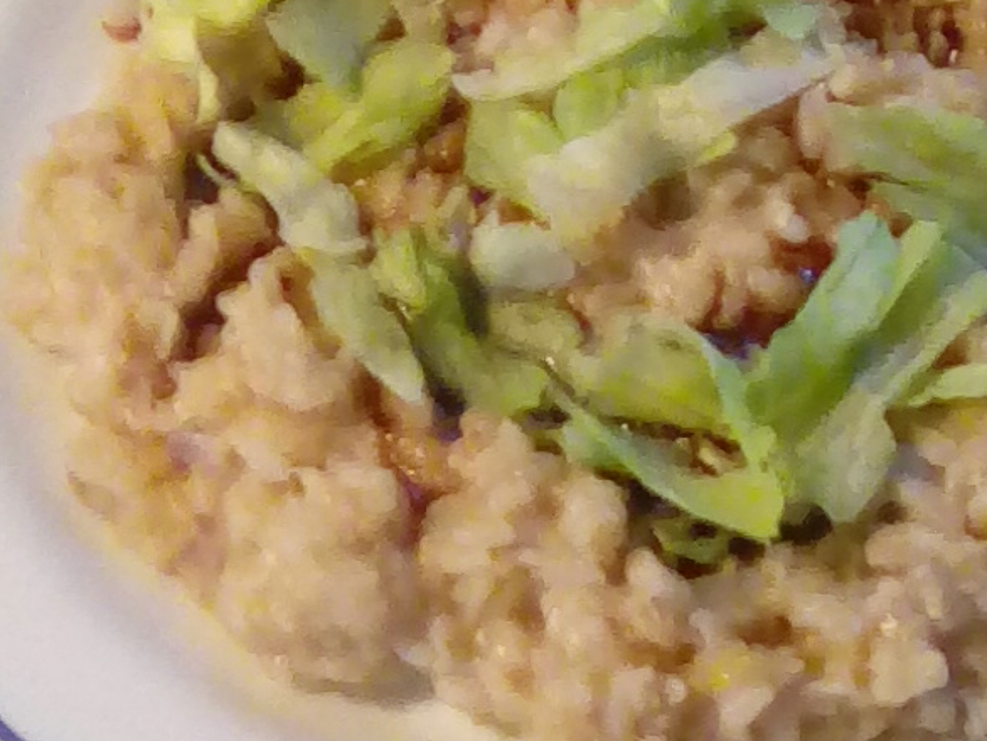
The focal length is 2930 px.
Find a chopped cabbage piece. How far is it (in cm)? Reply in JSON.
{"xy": [666, 133], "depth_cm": 43.4}
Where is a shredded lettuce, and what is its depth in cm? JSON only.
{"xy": [654, 24], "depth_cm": 44.1}
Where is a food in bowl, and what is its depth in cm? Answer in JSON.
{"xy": [720, 221], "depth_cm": 43.0}
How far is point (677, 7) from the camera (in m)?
0.442
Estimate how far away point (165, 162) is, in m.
0.450
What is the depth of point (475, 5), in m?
0.469
